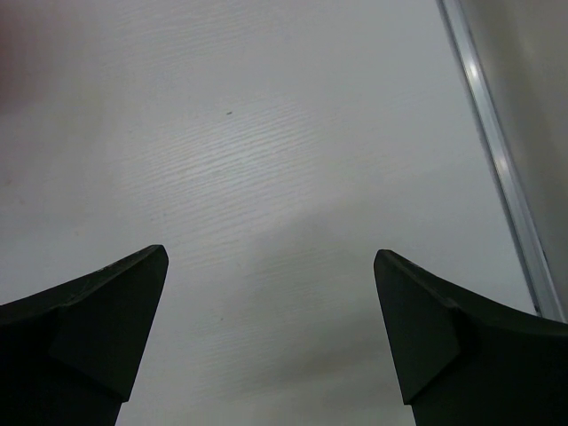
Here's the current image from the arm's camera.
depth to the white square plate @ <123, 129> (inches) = no white square plate in this image
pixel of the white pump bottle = can't see any white pump bottle
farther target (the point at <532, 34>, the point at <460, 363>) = point at <532, 34>
